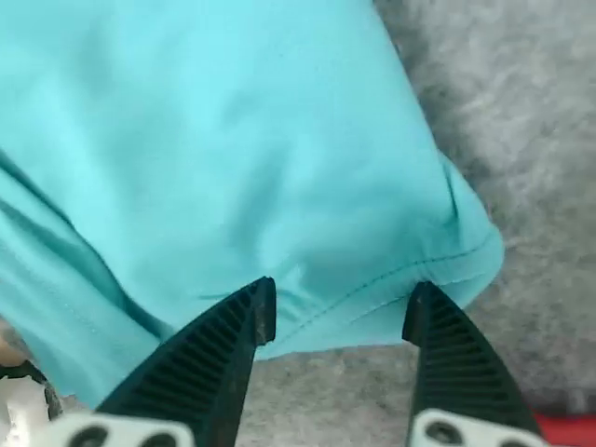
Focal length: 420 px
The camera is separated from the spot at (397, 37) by 117mm.
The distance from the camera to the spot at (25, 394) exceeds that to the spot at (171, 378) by 119mm.
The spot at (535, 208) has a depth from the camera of 131mm.
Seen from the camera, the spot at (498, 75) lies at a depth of 116mm.
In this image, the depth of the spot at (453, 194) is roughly 126mm.
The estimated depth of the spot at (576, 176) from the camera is 124mm.
